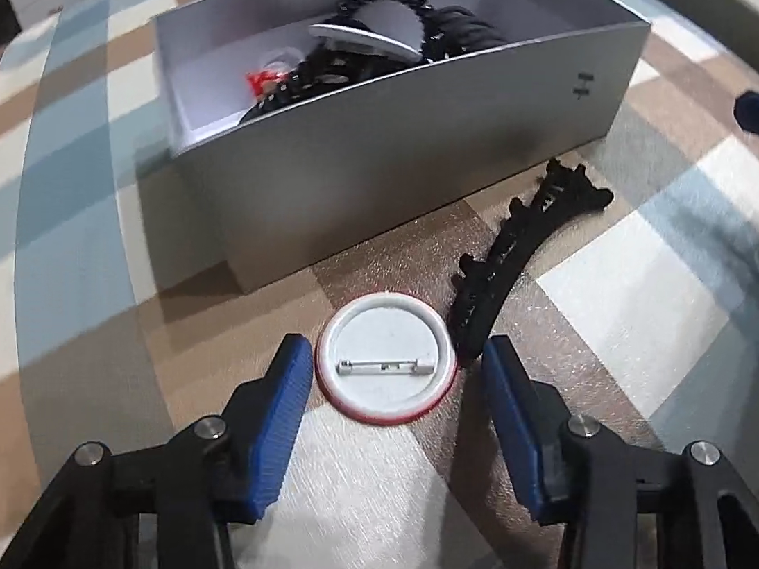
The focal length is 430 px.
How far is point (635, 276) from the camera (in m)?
0.146
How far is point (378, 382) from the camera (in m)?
0.121
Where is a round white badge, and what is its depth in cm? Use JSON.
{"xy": [386, 363], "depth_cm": 12.4}
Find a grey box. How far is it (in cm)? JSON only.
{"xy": [313, 178], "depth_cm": 11.5}
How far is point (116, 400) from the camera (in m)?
0.114
